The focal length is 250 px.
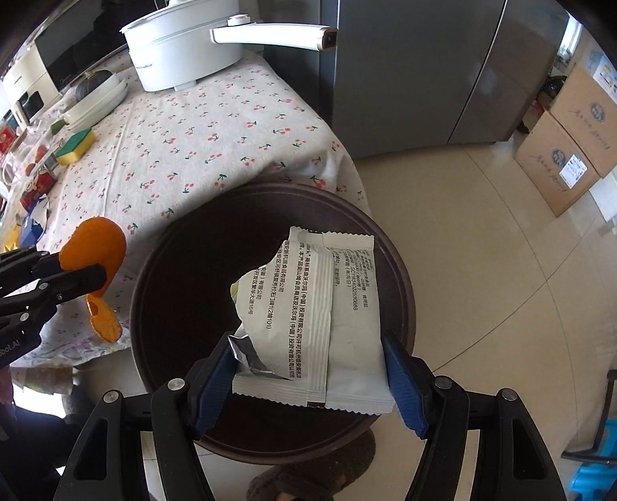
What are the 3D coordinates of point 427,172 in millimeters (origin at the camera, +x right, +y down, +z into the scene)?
(338, -230, 621)

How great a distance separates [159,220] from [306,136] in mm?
168

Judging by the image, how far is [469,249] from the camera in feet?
1.718

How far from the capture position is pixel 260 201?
0.247 metres

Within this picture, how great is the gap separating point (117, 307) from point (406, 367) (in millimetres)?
335

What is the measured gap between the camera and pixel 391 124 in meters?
0.500

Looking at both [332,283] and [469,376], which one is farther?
[469,376]

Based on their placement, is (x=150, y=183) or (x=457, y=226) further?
(x=457, y=226)

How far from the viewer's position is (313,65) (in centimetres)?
40.6

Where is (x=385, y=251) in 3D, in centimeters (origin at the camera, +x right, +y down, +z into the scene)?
(6.9, 0.0, 21.1)

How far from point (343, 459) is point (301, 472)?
0.251 ft

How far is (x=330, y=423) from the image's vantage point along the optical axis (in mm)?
164

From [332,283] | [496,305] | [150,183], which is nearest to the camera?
[332,283]

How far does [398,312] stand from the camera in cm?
19.6

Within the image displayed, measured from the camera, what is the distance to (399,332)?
0.609 ft

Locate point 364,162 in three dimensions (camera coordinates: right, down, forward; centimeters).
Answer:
(15.1, -24.0, 62.3)

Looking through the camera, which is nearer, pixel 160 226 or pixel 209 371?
pixel 209 371

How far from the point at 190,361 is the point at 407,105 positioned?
2.040 feet

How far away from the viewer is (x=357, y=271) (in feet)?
0.400

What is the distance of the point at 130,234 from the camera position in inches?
7.38

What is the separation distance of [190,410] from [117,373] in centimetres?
59.3

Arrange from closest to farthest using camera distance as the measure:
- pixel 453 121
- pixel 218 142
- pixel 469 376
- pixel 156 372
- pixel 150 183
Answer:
pixel 156 372
pixel 150 183
pixel 218 142
pixel 469 376
pixel 453 121

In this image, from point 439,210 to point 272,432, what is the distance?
0.606 m
